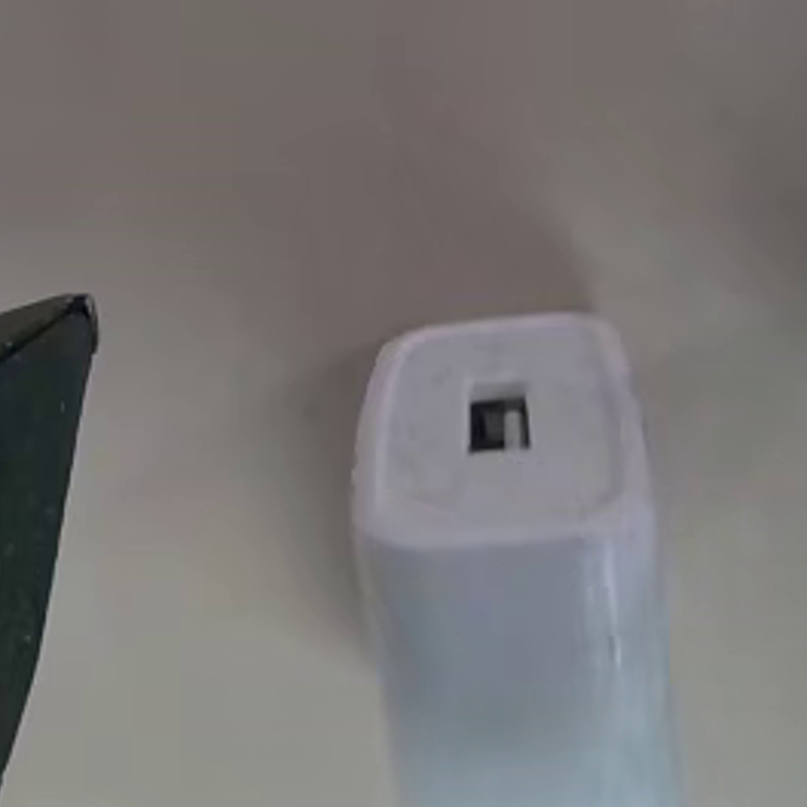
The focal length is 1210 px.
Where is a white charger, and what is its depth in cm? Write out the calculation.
Pixel: (499, 554)
Edge pixels: (378, 666), (668, 639)
Span in the image = sqrt((668 - 378)**2 + (666 - 639)**2) = 291 px
Actual span ~ 2.2 cm
Distance = focal length * actual span / span in the image = 1210 * 2.2 / 291 = 9.1 cm
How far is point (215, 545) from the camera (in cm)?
11.4
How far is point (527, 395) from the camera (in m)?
0.097
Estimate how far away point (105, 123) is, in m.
0.102
